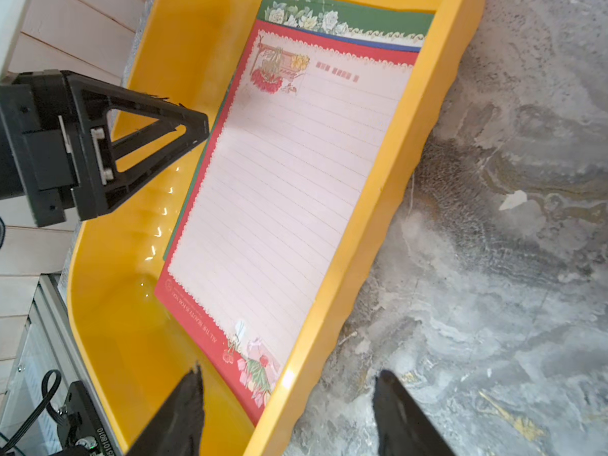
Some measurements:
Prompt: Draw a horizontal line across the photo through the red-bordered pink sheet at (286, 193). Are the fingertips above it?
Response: no

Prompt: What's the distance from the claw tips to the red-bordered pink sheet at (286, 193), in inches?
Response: 6

